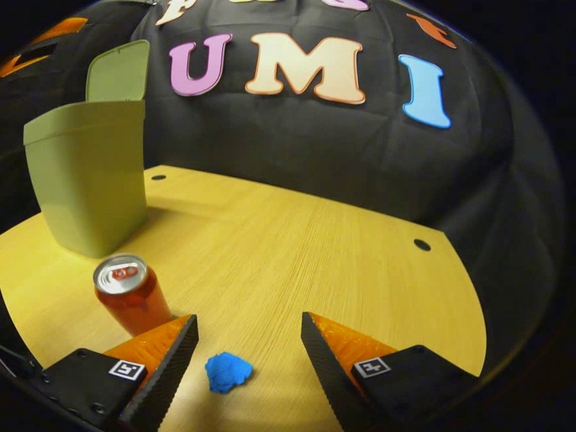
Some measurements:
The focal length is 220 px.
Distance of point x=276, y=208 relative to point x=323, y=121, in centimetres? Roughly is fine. around 32 cm
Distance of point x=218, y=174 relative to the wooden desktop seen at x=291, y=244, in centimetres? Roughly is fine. around 46 cm
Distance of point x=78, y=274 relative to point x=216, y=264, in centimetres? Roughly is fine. around 26 cm
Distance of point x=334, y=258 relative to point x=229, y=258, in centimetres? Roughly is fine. around 20 cm
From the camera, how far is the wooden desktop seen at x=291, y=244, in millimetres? around 410 mm
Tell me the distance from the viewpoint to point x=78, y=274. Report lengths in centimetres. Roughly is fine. around 20 cm
